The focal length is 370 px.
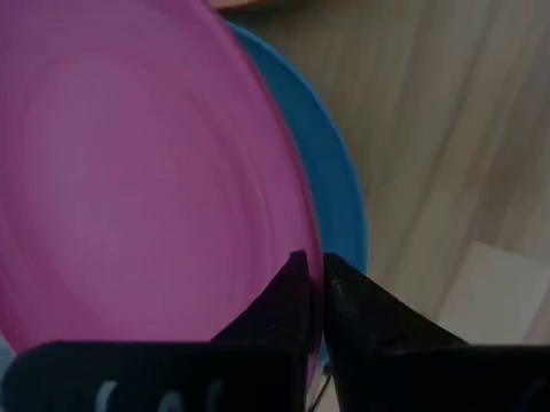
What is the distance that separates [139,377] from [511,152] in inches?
7.47

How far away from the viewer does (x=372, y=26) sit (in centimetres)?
18.6

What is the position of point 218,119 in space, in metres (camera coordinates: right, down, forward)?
(-0.018, -0.028, 0.122)

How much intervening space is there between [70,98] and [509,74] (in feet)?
0.62

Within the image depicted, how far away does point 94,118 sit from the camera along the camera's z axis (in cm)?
14.6

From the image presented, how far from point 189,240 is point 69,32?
87 mm

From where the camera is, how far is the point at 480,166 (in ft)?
0.58

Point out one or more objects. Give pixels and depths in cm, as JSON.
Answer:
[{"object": "blue plate", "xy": [325, 160], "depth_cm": 16.7}]

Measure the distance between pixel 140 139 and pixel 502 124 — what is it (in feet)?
0.53

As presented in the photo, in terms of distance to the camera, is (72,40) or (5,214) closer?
(72,40)

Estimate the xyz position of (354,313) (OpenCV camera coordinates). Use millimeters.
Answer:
(15, 21, 71)

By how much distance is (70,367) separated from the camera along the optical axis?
3.5cm

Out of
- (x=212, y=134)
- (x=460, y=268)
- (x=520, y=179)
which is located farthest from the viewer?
(x=460, y=268)

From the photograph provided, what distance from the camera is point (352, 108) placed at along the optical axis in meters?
0.20

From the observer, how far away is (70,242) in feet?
0.55

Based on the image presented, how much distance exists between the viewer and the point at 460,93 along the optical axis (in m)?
0.18

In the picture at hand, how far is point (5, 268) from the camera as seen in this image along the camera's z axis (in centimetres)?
17.7

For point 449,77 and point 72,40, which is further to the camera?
point 449,77
